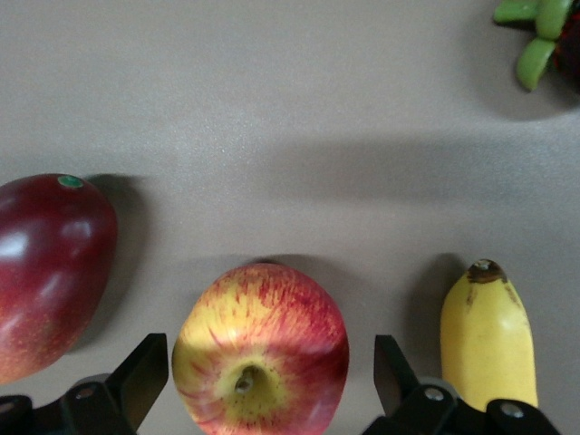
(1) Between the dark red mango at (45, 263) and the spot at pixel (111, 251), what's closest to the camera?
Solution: the dark red mango at (45, 263)
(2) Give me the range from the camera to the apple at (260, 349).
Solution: 127mm
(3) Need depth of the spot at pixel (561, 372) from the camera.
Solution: 182mm
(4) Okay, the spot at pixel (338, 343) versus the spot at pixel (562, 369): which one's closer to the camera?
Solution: the spot at pixel (338, 343)
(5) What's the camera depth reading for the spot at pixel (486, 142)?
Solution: 166mm
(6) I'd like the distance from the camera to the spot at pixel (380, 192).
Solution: 175mm
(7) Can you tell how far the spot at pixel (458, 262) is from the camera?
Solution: 178mm
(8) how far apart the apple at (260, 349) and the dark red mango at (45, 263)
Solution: 98mm
